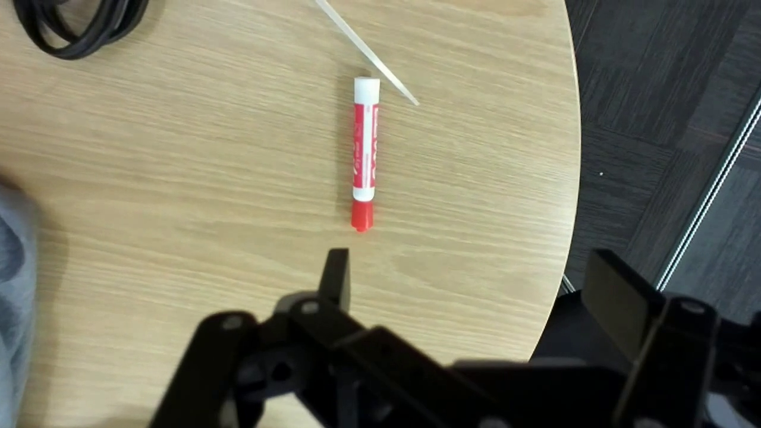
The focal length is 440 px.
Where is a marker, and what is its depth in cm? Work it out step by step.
Location: (365, 84)
Endpoints: (363, 231), (367, 77)
Apparent size = √((367 − 363)² + (231 − 77)²) = 154 px
Real size ≈ 11.7 cm
Depth = focal length × real size ÷ apparent size = 440 × 11.7 ÷ 154 = 33.4 cm
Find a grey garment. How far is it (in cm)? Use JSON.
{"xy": [16, 207], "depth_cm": 30.2}
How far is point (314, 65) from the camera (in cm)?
31.3
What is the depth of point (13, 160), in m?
0.31
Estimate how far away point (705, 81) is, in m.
1.15
